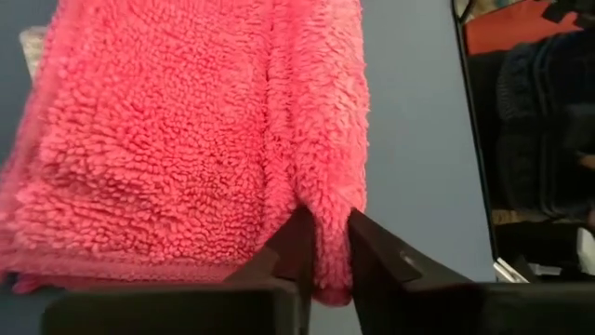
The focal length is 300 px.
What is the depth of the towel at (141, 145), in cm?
9.6
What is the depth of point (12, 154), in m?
0.088
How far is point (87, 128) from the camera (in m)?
0.097
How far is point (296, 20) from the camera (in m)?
0.136
